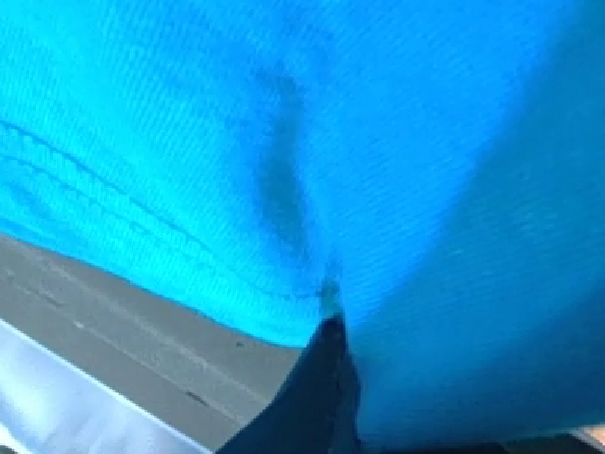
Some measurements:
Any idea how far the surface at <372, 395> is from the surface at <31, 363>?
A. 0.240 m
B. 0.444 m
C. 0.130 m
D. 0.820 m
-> A. 0.240 m
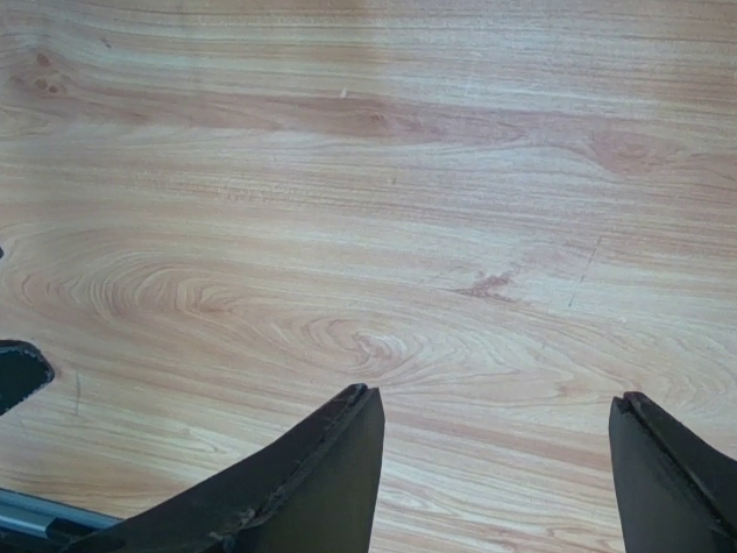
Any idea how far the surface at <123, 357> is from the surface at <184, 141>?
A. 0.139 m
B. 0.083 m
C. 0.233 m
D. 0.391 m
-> A. 0.139 m
